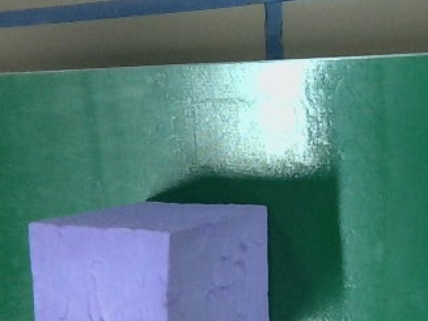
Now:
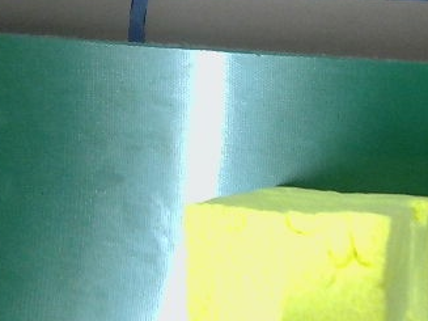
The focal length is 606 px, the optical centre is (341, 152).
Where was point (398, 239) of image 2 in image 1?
moved
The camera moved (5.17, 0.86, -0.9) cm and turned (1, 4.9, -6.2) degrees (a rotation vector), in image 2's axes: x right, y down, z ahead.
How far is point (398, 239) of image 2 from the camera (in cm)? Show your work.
Same point in image 1: it moved, so can't triangulate
Estimated depth ≈ 16.2 cm
